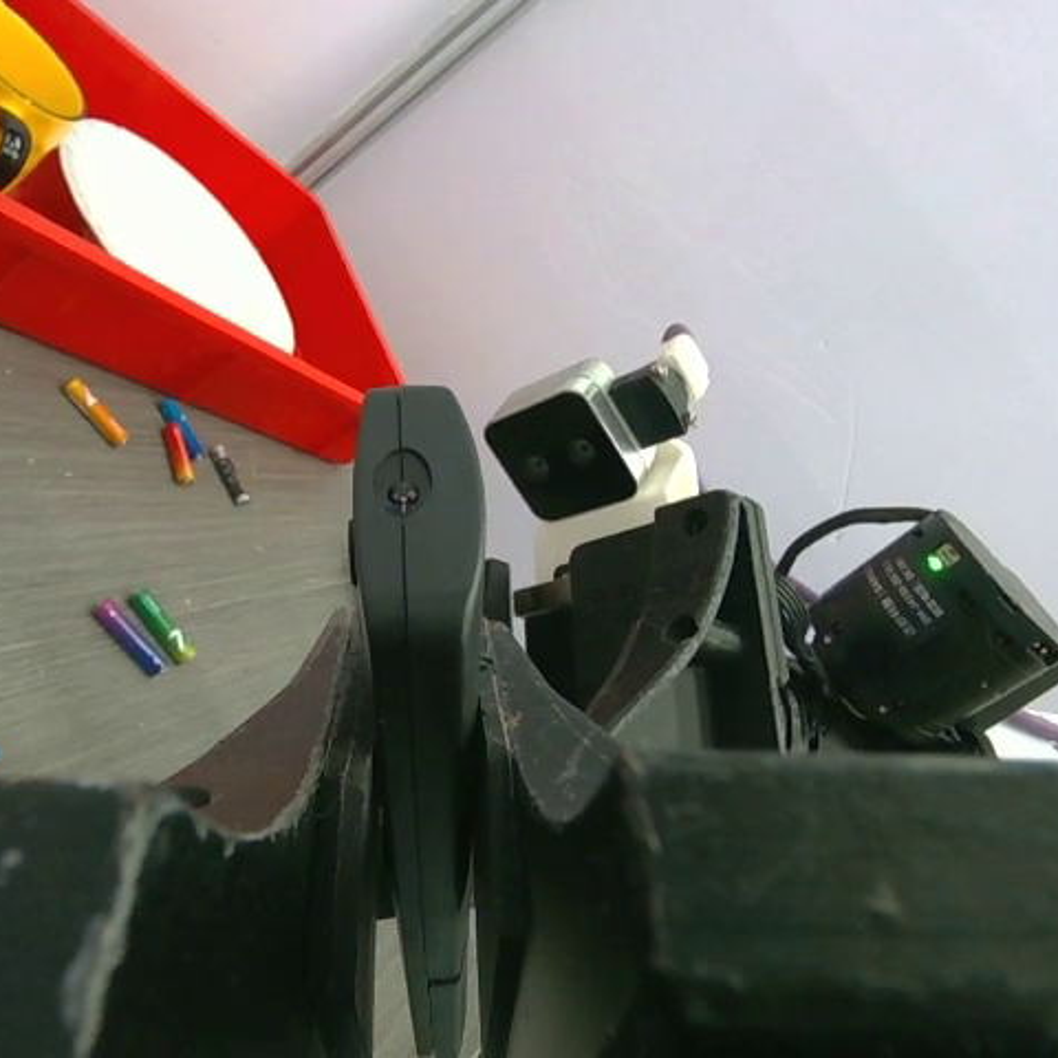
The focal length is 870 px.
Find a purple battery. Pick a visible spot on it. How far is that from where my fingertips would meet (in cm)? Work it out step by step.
Where the fingertips would meet: at (425, 640), depth ≈ 14.9 cm
Purple battery: at (106, 616), depth ≈ 40.5 cm
Ahead = object depth - fingertip depth = 40.5 - 14.9 = 25.6 cm
Right of the fingertips ≈ -15.6 cm
Down from the fingertips ≈ 2.0 cm
Total distance = √(ahead² + right² + down²) = √(25.6² + (-15.6)² + 2.0²) = 30.0 cm
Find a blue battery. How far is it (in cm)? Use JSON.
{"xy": [170, 408], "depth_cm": 54.7}
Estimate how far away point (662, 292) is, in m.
0.78
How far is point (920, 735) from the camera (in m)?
0.26
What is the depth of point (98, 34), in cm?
59.6
